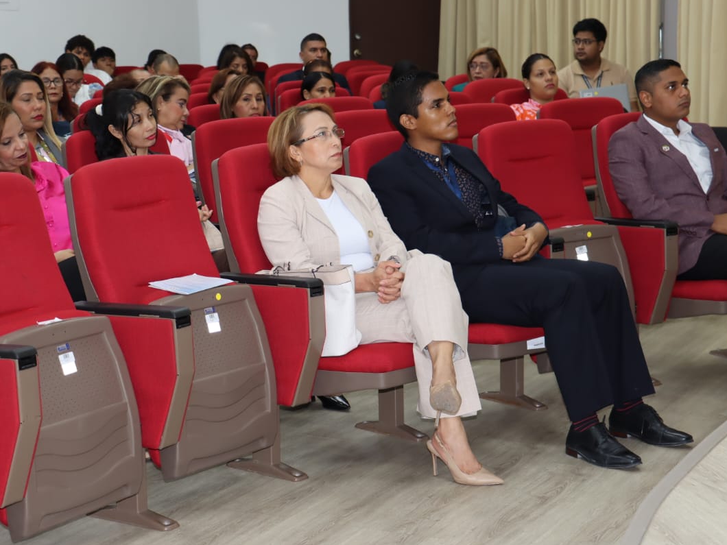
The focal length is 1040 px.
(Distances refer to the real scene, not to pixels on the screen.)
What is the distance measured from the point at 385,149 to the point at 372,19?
702 centimetres

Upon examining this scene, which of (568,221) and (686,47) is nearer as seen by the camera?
(568,221)

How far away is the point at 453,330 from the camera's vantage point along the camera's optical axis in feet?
9.98

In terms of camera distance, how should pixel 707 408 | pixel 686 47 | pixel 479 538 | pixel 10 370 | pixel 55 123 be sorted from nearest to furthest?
1. pixel 10 370
2. pixel 479 538
3. pixel 707 408
4. pixel 55 123
5. pixel 686 47

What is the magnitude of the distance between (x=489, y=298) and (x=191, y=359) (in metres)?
1.02

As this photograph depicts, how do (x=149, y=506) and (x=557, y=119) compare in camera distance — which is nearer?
(x=149, y=506)

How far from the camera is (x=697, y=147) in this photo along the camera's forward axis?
4292mm

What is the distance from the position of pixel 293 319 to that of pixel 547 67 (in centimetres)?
343

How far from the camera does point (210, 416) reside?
287 centimetres

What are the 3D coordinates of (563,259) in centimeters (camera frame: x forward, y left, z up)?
(352, -68, 4)

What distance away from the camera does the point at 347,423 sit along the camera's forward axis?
12.1ft

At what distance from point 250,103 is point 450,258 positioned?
6.48 ft

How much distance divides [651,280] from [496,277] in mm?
785

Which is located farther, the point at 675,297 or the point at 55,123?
the point at 55,123

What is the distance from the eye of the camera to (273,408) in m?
3.04

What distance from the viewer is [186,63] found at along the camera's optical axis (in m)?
10.9

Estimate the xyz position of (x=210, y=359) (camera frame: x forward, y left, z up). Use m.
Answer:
(2.88, 0.43, -0.24)

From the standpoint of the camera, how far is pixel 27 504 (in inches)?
94.2

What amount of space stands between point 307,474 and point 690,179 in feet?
6.58

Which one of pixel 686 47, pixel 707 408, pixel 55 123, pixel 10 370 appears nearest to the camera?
pixel 10 370

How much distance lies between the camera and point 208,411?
2.87m

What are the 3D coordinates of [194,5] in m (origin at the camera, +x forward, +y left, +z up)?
(11.00, 1.80, 2.84)

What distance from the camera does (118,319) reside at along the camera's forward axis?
9.05 feet
